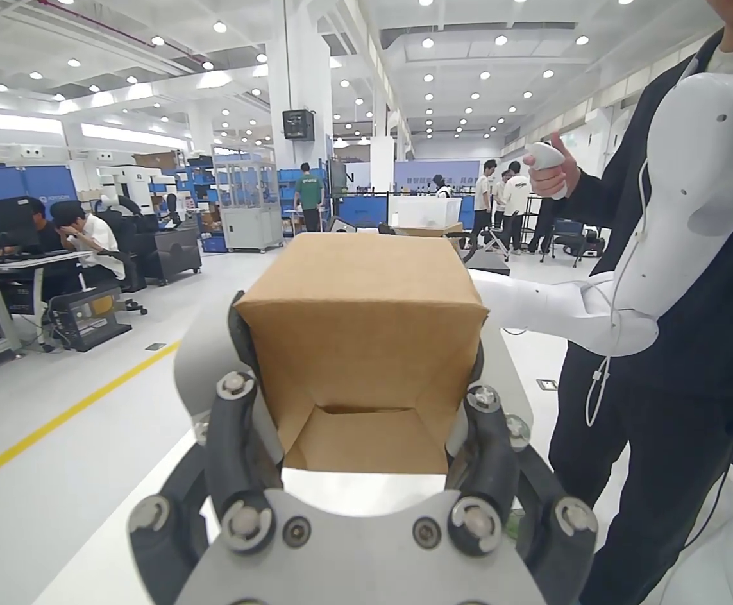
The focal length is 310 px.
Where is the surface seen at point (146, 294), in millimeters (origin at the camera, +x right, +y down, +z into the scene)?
(-2793, -102, 3808)

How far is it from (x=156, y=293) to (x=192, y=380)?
4606mm

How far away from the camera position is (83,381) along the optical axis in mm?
1966

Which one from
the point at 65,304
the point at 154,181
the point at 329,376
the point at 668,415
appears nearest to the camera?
the point at 329,376

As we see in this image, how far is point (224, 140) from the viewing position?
6.548m

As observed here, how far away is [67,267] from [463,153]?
25.223ft

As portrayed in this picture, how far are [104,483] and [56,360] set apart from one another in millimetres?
1692

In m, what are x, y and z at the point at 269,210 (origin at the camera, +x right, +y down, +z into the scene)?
(-1.955, -1.851, 6.253)

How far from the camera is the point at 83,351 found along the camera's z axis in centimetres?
236.8

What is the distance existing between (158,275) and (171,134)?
4.231 m

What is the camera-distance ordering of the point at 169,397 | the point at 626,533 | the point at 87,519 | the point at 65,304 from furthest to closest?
the point at 65,304, the point at 169,397, the point at 87,519, the point at 626,533

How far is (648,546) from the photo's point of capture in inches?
23.60

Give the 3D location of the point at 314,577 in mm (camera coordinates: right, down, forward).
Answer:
(-9, 49, 50)

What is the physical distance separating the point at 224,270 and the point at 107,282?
223.7 cm

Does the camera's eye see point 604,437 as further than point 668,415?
Yes

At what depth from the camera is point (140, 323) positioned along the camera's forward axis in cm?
294.1

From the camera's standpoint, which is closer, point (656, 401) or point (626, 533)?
point (656, 401)

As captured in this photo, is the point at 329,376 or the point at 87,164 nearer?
the point at 329,376

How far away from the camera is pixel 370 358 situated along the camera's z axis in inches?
4.08

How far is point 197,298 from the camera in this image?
3634mm

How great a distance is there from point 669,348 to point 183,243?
5.081 meters

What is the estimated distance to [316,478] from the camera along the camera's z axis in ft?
1.777

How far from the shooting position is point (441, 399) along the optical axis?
11.0 cm
